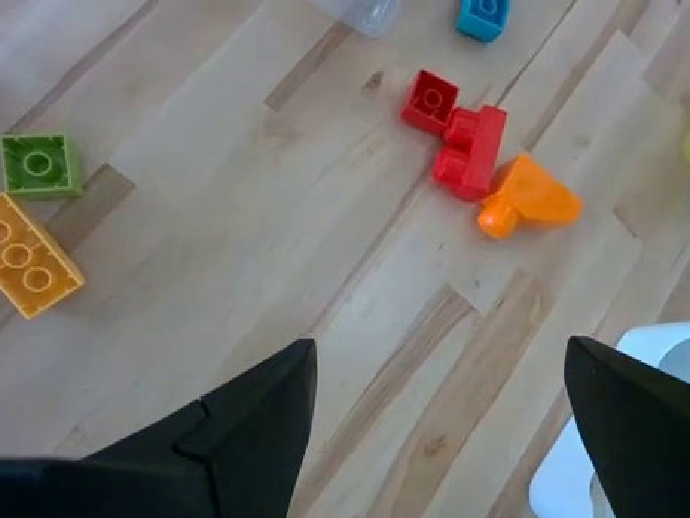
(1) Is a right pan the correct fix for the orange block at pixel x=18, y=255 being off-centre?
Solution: no
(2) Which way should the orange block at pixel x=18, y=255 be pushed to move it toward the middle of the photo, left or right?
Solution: right
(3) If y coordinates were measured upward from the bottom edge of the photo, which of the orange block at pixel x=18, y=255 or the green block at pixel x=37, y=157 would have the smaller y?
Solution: the orange block
